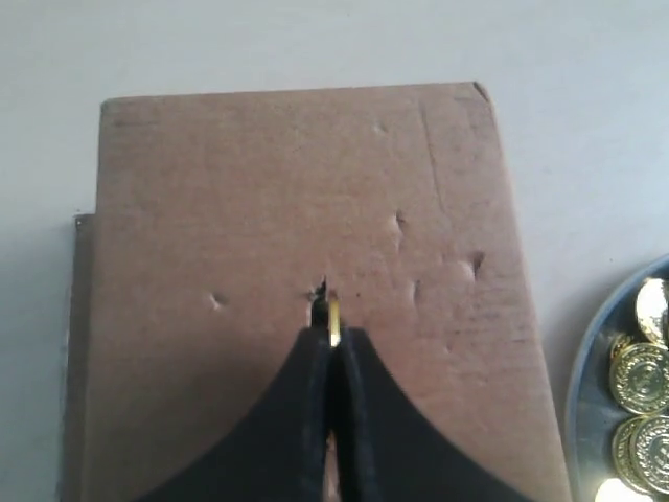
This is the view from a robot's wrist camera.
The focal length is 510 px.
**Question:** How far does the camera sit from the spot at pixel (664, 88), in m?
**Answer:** 0.308

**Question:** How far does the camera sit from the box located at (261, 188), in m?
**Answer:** 0.166

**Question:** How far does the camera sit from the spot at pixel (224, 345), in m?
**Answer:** 0.152

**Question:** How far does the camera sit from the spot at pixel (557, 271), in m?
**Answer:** 0.274

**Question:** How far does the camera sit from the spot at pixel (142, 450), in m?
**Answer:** 0.144

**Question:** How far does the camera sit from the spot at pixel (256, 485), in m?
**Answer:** 0.061

